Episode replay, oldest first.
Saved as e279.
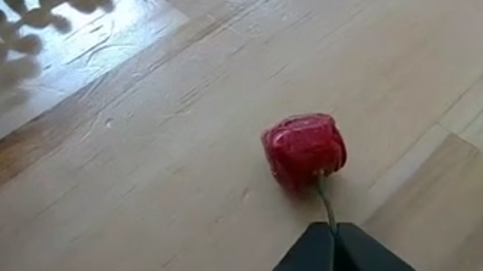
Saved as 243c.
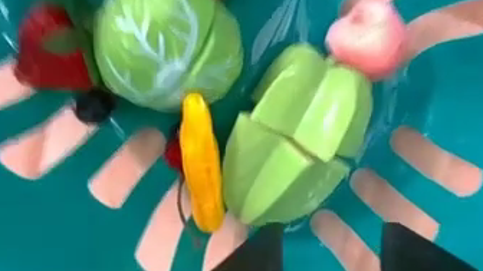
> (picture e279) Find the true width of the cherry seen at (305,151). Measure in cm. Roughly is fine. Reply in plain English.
It measures about 2 cm.
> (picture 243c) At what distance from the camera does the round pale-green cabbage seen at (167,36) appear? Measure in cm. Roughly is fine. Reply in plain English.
Somewhere near 15 cm.
